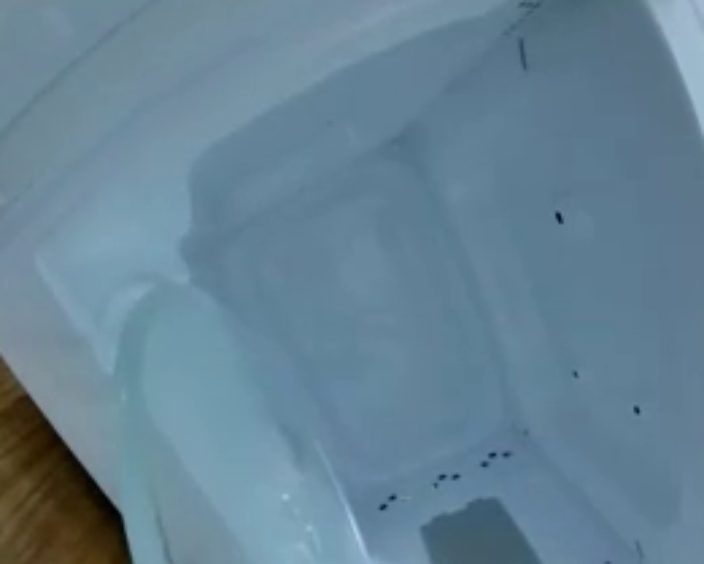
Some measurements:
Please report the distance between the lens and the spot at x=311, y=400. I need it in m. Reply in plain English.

I'd estimate 0.355 m.

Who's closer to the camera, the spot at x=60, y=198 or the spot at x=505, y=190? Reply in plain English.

The spot at x=60, y=198, it seems.

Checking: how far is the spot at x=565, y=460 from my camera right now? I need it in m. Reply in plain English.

About 0.298 m.

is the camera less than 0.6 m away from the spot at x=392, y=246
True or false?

True

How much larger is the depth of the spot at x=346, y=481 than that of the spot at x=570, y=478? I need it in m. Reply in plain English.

It's 0.076 m deeper.

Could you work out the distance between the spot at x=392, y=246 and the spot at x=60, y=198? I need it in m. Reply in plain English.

Roughly 0.279 m in a straight line.

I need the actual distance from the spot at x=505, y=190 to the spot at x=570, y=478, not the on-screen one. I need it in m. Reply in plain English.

Straight line: 0.211 m.

